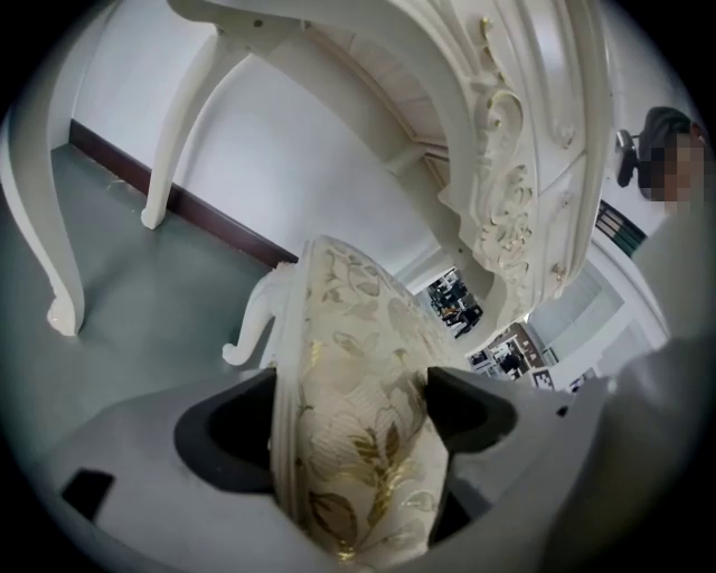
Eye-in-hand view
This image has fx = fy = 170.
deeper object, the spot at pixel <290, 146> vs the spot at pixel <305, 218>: the spot at pixel <305, 218>
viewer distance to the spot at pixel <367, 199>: 20.5 inches
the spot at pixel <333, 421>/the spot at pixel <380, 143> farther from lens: the spot at pixel <380, 143>
